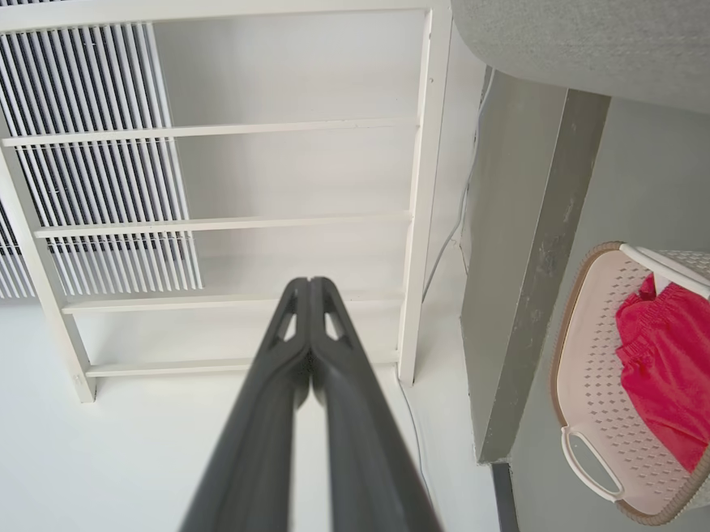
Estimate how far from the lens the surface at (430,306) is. around 1154 mm
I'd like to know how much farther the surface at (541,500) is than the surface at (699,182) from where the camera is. around 397 mm
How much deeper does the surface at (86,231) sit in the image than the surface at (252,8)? around 127 mm
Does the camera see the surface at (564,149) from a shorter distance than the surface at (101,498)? yes
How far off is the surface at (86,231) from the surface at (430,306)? around 886 mm
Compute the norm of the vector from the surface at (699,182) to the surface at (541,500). around 732 mm
